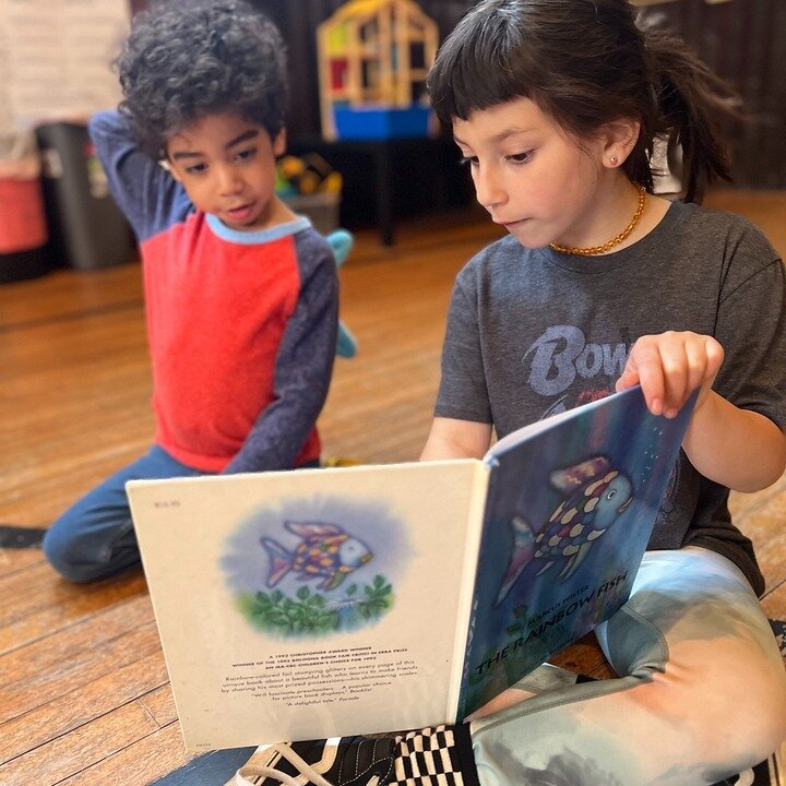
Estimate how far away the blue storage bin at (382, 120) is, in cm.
349.8
